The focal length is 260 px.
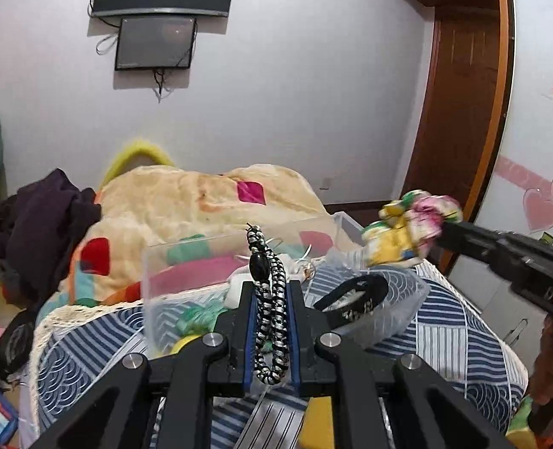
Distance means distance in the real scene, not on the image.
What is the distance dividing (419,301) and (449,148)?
2.06 meters

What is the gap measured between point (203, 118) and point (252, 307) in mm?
1434

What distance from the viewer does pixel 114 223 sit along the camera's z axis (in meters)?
0.54

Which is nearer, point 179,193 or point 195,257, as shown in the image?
point 195,257

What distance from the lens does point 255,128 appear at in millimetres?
1495

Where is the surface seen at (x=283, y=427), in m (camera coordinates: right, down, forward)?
(0.006, 0.172, 0.173)

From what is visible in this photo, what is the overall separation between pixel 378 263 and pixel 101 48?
4.933 ft

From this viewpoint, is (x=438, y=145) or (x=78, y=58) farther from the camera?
(x=438, y=145)

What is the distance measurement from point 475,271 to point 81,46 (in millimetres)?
2405

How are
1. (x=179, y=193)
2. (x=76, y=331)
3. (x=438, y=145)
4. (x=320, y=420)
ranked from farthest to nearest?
(x=438, y=145) → (x=179, y=193) → (x=76, y=331) → (x=320, y=420)

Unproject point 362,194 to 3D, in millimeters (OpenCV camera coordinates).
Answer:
(743, -261, 2174)

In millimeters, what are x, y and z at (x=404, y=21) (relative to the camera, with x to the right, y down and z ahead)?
(1060, -1669, 1479)

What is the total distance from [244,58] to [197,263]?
137.1 cm

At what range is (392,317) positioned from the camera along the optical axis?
21.4 centimetres

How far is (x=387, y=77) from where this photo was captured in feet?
5.55

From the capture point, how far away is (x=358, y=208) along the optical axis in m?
2.21

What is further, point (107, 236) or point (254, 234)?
point (107, 236)

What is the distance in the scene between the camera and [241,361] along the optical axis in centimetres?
7.4

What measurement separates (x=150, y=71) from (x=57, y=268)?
3.634 ft

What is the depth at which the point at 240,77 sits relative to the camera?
4.257 ft

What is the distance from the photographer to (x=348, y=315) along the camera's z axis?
19.4 cm

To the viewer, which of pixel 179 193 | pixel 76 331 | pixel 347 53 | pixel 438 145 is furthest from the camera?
pixel 438 145

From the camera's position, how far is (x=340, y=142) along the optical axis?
1.81 m
